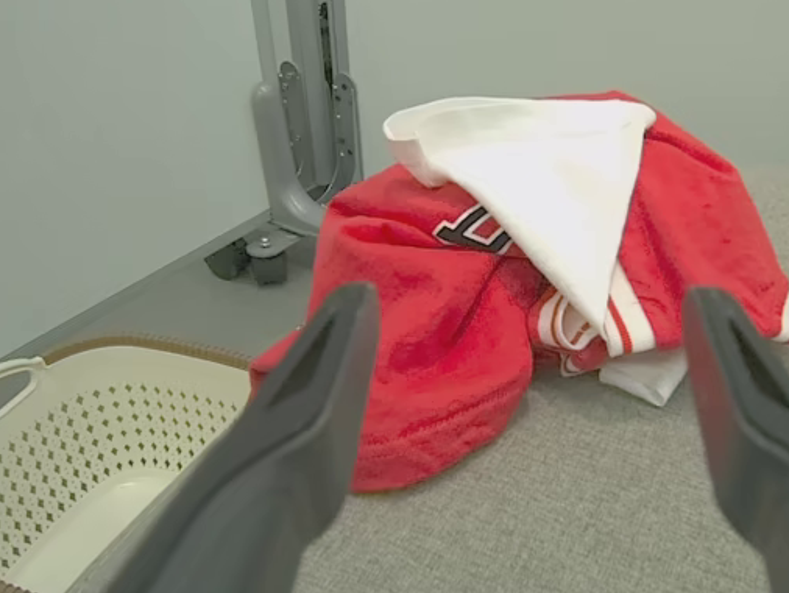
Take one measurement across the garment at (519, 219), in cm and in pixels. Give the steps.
Real size ≈ 12.4 cm
Endpoints: (481, 99), (569, 374)
Size in the image = √((569 - 481)² + (374 - 99)²) = 289 px
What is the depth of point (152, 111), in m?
0.808
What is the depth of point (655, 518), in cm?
25.8
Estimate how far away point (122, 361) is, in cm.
68.5
